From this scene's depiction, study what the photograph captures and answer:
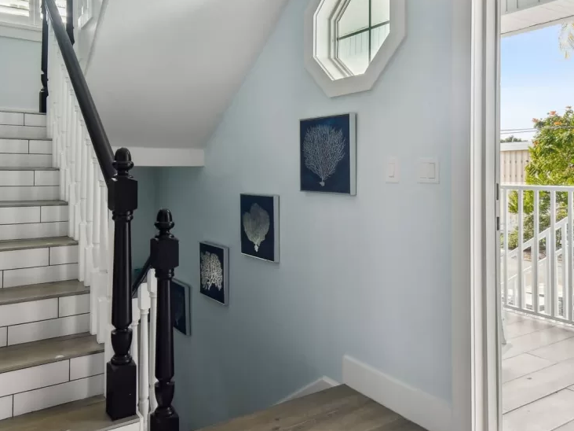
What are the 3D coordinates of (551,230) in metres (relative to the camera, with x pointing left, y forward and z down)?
(-1.87, 3.67, 0.09)

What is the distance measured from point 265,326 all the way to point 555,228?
2193 millimetres

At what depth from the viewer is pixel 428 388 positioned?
216 cm

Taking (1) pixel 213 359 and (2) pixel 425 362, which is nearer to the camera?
(2) pixel 425 362

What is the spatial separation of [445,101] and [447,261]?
0.64 m

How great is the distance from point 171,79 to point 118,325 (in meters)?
1.79

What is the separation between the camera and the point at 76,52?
10.0 ft

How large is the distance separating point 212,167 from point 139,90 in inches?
34.7

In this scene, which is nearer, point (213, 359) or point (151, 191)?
point (213, 359)

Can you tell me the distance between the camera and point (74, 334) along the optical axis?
2.11 m

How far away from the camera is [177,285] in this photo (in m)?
4.34

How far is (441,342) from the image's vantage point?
2.11m

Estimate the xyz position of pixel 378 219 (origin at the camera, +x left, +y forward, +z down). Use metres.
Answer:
(-0.42, 2.36, 0.02)

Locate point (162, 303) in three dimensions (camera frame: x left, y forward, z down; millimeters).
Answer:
(476, 1874, 328)

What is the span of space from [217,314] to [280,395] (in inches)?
36.0

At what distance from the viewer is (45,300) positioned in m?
2.03

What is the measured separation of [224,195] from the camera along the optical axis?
3.60 meters

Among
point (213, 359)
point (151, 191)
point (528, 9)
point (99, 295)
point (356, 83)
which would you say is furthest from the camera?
point (151, 191)

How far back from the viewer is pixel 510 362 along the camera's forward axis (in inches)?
120

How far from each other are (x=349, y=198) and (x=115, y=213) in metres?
1.19

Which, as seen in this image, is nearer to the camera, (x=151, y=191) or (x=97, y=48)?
(x=97, y=48)

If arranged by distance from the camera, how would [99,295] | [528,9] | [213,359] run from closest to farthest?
1. [99,295]
2. [528,9]
3. [213,359]

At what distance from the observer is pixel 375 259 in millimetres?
2382
